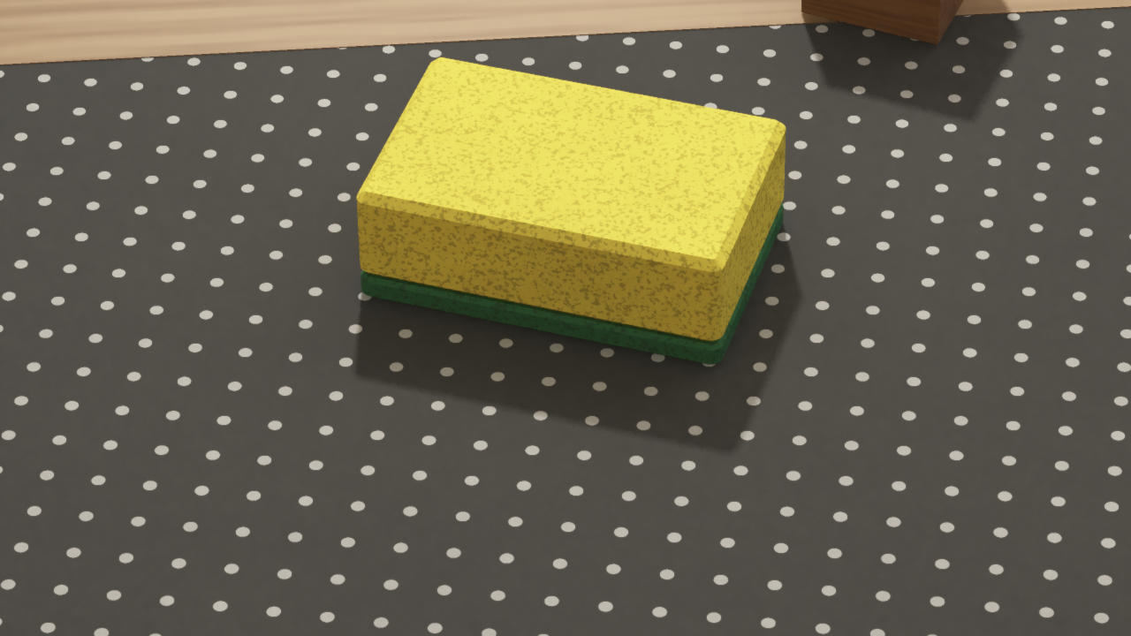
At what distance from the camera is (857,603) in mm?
943

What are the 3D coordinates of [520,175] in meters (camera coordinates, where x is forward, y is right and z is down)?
(1.005, -0.010, -0.032)

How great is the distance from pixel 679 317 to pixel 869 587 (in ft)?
0.274

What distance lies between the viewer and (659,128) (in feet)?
3.336

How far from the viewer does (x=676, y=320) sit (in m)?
0.994

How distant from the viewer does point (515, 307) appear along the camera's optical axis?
1.007 metres

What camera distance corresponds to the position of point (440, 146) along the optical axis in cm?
101.3

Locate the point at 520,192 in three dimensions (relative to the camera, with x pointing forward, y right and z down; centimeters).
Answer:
(100.0, -1.0, -2.8)

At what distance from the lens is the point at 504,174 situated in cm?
100.5

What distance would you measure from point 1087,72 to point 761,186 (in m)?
0.115

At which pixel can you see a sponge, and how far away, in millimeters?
(573, 209), 995 millimeters

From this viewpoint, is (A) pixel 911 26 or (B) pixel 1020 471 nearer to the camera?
(B) pixel 1020 471

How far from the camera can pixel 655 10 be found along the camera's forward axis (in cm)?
110.0

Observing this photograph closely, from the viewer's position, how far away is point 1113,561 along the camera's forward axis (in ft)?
3.122

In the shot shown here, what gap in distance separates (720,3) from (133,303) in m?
0.176

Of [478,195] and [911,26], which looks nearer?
[478,195]

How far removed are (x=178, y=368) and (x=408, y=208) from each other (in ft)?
0.206

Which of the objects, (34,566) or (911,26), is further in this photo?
(911,26)
